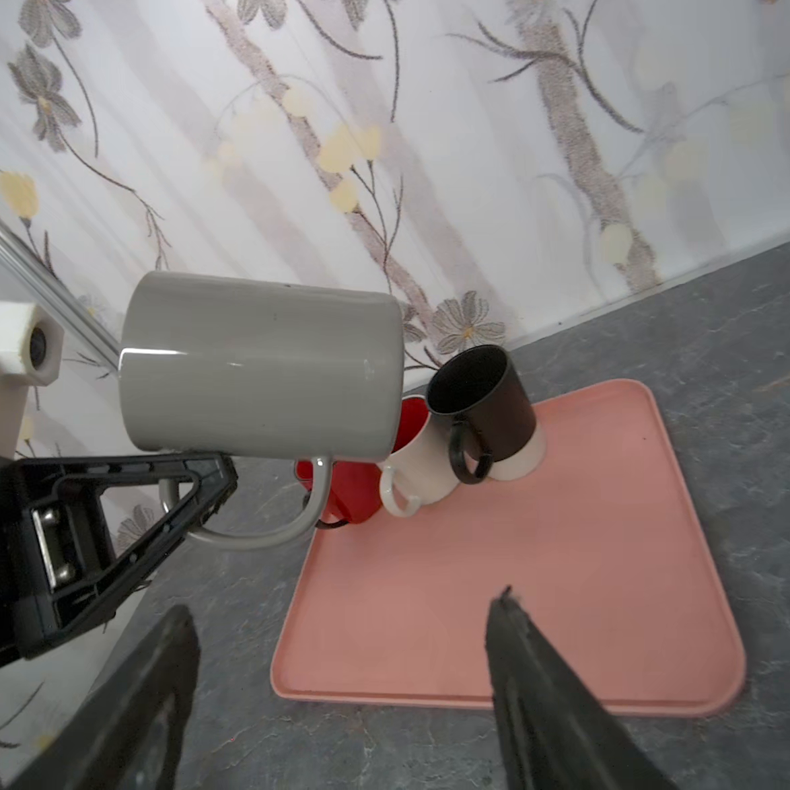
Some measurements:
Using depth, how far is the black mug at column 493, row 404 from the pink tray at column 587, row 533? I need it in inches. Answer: Just about 4.6 inches.
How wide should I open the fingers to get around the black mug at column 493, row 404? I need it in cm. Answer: Approximately 7.1 centimetres.
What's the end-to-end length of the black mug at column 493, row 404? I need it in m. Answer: It's 0.108 metres long.
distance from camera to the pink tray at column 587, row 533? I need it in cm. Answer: It's roughly 36.1 centimetres from the lens.
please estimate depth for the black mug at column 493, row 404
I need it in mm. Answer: Roughly 395 millimetres from the viewpoint.
